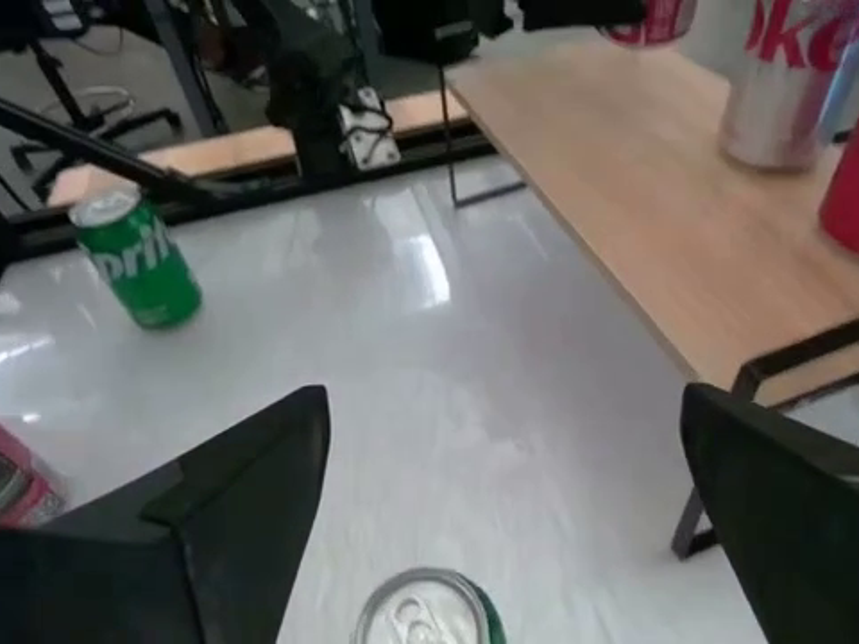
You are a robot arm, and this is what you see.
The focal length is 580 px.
1. Is the silver can at (x=807, y=36) closest to the left or right edge of the photo?
[1] right
[2] left
1
2. In the picture, if the silver can at (x=807, y=36) slid a little to the right, would the sideways gap between the silver can at (x=807, y=36) and the red-sided can at (x=664, y=25) widen?
[1] no
[2] yes
2
3. Rebuilding this photo as paper cutout layers, should the silver can at (x=807, y=36) be placed in front of the green can at (x=124, y=235)?
[1] yes
[2] no
1
4. A crop window starts centred on the image; to move it farther from the red-sided can at (x=664, y=25), should it slide left or right?
[1] right
[2] left
2
5. If fog creeps into the image from the bottom edge, which of the green can at (x=124, y=235) or the silver can at (x=807, y=36) is swallowed first?
[1] the silver can
[2] the green can
2
